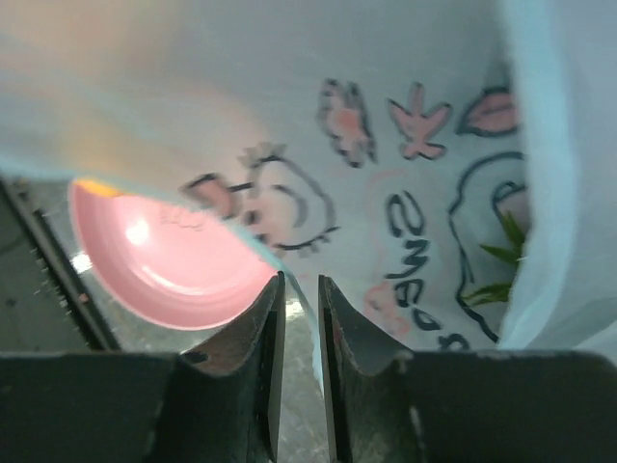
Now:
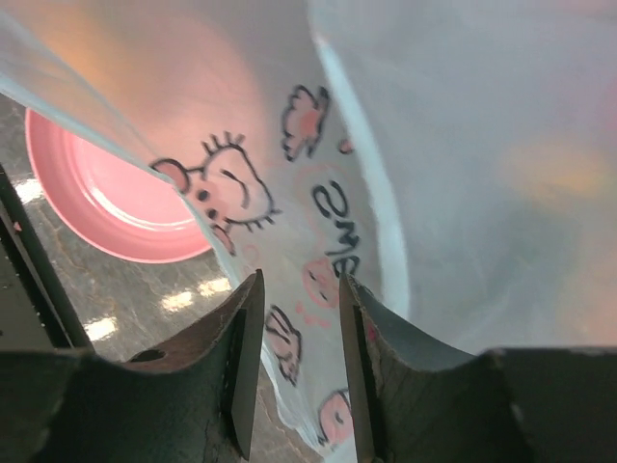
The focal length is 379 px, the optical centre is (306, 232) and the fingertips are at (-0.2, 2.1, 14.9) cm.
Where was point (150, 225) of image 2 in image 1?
[196, 289]
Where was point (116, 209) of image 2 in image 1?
[159, 277]
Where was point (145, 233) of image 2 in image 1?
[191, 298]
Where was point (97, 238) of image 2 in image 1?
[144, 308]
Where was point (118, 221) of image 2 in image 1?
[163, 289]
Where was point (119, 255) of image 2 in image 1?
[165, 323]
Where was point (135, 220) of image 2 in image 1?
[180, 287]
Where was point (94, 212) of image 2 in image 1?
[140, 282]
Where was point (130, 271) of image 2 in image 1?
[181, 335]
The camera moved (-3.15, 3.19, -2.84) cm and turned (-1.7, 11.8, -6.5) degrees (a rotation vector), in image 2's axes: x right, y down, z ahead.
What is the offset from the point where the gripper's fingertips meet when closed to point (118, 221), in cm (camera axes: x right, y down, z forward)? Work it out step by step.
Match in image 1: (163, 289)
Lens distortion: small
Without the rotation = (163, 289) rotated by (1.7, -11.8, 6.5) degrees = (60, 260)
Disparity in x = 60 − 118 = -58 px
Pixels from centre = 60 − 306 = -246 px
Depth = (focal length × move right − pixels from centre × move ahead) ÷ disparity = (379 × (-3.15) − (-246) × (-2.84)) ÷ (-58) = (-1193.85 − 698.64) ÷ (-58) = -1892.49 ÷ (-58) = 32.6 cm
Right of the camera ≈ -16.4 cm
Down from the camera ≈ -1.0 cm
From the fingertips = (right, down, depth) − fingertips = (-16.4, -1.0, 32.6) − (-0.2, 2.1, 14.9) = (-16.2, -3.1, 17.7) cm
If I closed now, would that point be between the fingertips? no
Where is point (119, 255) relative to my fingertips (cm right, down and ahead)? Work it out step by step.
Match in image 1: (165, 323)
Lens distortion: small
Without the rotation = (165, 323) rotated by (1.7, -11.8, 6.5) degrees = (58, 298)
Disparity in x = 58 − 119 = -61 px
Pixels from centre = 58 − 306 = -248 px
Depth = (focal length × move right − pixels from centre × move ahead) ÷ disparity = (379 × (-3.15) − (-248) × (-2.84)) ÷ (-61) = (-1193.85 − 704.32) ÷ (-61) = -1898.17 ÷ (-61) = 31.1 cm
Right of the camera ≈ -15.6 cm
Down from the camera ≈ 1.9 cm
From the fingertips = (right, down, depth) − fingertips = (-15.6, 1.9, 31.1) − (-0.2, 2.1, 14.9) = (-15.4, -0.2, 16.2) cm
If I closed now, would that point be between the fingertips? no
